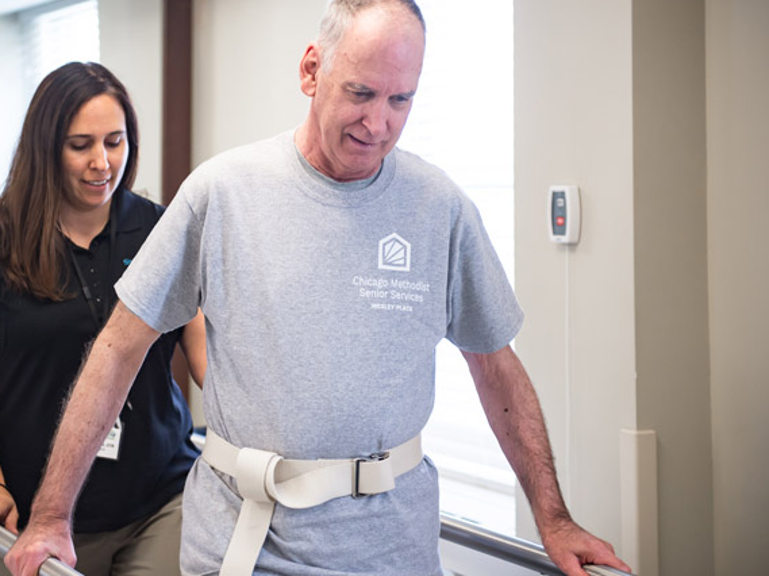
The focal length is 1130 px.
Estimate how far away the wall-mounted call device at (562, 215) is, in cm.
275.2
